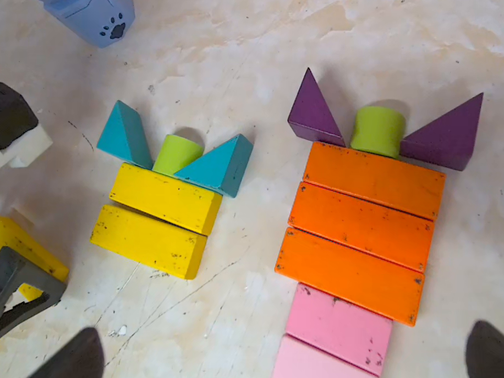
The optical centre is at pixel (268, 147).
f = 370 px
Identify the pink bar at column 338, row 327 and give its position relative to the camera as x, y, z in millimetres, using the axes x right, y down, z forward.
37, 103, 221

